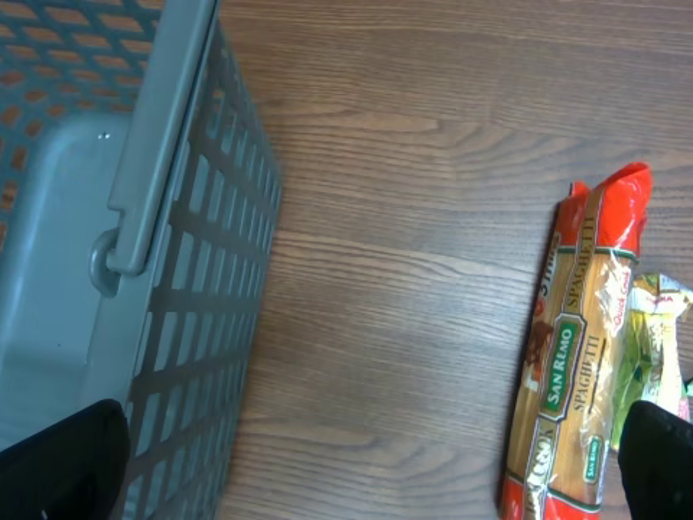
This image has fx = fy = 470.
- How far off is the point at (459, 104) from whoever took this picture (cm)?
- around 42.4 centimeters
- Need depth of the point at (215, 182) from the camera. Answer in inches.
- around 9.6 inches
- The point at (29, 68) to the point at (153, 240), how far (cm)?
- around 30.4 centimeters
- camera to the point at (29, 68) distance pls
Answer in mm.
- around 372 millimeters
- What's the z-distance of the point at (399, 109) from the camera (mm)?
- around 431 millimeters
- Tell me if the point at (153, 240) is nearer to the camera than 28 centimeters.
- yes
